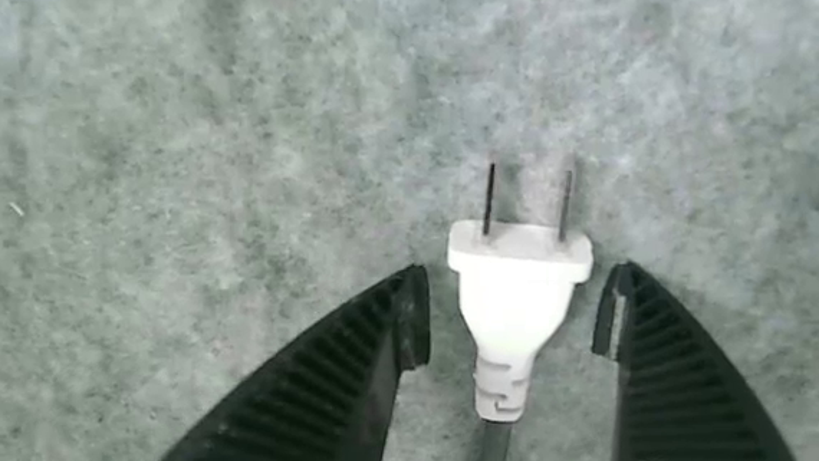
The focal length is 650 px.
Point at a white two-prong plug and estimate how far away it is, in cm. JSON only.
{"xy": [522, 270], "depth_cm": 12.7}
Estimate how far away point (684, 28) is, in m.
0.115
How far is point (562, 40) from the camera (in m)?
0.119
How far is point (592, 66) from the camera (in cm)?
12.0
